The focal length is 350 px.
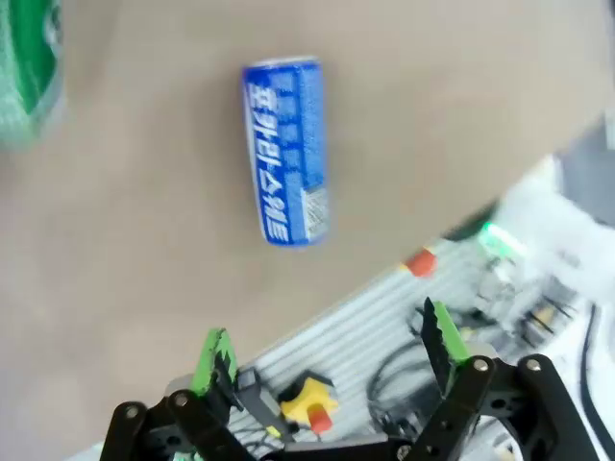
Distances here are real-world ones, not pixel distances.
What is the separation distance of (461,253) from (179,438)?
1.841 ft

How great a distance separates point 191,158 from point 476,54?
0.892 ft

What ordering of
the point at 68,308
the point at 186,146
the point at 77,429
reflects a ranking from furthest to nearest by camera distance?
the point at 77,429 > the point at 68,308 > the point at 186,146

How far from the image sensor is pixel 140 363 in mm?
323

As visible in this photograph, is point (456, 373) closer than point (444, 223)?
Yes

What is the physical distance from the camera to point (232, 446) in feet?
0.26

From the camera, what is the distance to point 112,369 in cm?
31.7

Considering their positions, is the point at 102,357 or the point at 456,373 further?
the point at 102,357

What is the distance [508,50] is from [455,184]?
0.512ft

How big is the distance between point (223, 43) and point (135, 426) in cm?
23.5

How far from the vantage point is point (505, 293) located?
66.9cm

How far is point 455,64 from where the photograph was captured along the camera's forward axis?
272 mm

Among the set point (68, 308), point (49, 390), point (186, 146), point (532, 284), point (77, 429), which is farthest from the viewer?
point (532, 284)

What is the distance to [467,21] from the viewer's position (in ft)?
0.83

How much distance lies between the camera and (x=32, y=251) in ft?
0.78

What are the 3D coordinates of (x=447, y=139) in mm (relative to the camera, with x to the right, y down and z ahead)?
(133, -93, 308)

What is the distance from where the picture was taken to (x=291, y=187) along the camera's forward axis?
233 millimetres

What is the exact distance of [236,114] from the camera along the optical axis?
9.68 inches

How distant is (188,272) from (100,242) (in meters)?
0.08

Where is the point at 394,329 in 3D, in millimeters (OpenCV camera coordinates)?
(157, 172, 614)

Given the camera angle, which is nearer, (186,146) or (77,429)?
(186,146)

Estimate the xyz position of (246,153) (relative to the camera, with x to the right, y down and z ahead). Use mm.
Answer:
(-48, -65, 262)

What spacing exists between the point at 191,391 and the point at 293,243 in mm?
162
